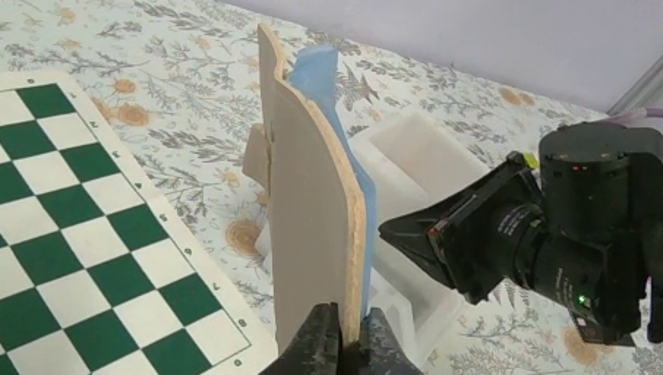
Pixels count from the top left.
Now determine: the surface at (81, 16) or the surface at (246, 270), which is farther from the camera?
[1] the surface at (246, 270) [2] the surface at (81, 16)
[2]
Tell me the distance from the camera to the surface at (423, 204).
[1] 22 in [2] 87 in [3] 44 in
[1]
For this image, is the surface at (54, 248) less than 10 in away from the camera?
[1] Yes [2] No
[2]
